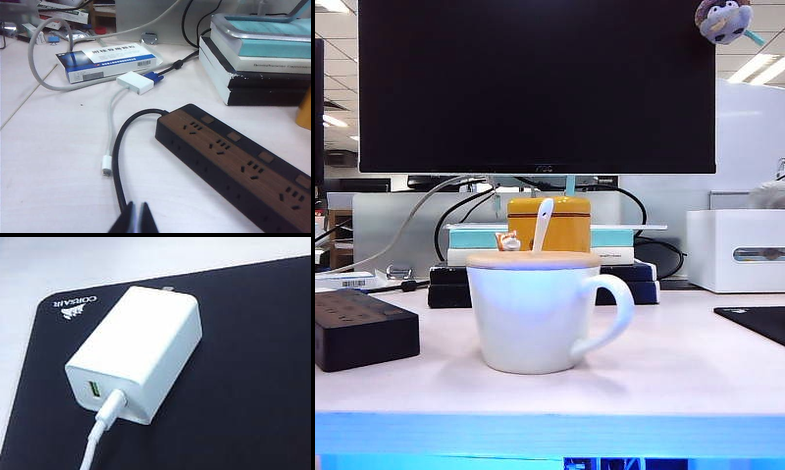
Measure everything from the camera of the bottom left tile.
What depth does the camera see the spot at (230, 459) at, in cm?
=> approx. 24.2 cm
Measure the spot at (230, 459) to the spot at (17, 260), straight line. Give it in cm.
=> approx. 25.9 cm
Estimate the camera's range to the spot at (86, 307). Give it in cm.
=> approx. 35.3 cm
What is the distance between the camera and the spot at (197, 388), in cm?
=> approx. 27.9 cm
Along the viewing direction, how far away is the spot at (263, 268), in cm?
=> approx. 35.0 cm
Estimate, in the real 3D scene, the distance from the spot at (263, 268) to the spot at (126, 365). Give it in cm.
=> approx. 14.3 cm
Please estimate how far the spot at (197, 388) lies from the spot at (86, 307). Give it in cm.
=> approx. 11.2 cm
